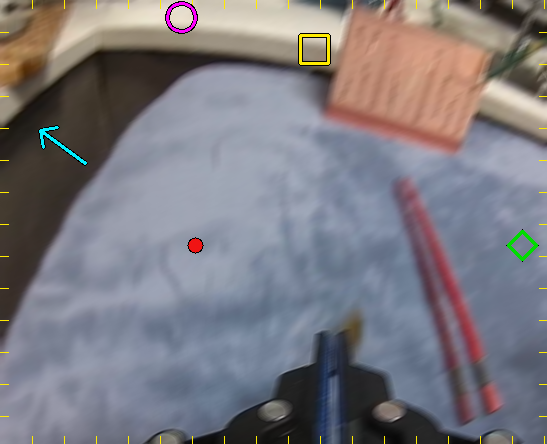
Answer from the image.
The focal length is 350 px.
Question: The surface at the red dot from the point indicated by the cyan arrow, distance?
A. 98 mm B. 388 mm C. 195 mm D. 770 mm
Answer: B.

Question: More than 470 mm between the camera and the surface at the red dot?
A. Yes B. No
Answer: B.

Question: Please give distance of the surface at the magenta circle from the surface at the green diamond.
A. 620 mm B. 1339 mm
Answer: A.

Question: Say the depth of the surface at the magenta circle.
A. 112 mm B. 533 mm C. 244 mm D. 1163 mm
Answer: B.

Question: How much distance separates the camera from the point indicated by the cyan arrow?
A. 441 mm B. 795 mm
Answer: A.

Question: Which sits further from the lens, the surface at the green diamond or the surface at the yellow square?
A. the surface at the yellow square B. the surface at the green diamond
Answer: A.

